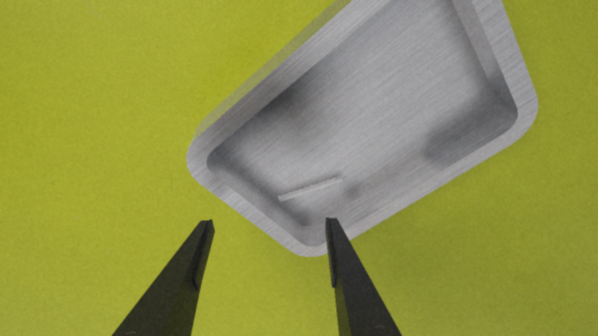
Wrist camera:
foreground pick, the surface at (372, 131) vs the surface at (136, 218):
the surface at (372, 131)
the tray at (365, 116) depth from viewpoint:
128 millimetres
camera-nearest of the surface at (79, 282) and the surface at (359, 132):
the surface at (359, 132)
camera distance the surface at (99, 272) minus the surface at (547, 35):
54 millimetres
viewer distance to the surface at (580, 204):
173 millimetres
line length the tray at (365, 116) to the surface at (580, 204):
143 millimetres
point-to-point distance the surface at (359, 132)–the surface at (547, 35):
78 millimetres
